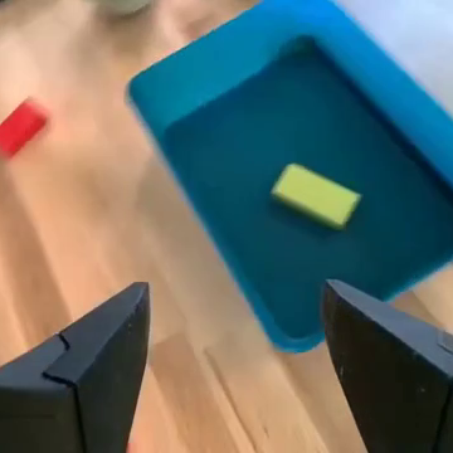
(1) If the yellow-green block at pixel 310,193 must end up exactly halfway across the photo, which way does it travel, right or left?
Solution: left
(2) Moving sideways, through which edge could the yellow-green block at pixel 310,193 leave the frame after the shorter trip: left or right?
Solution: right
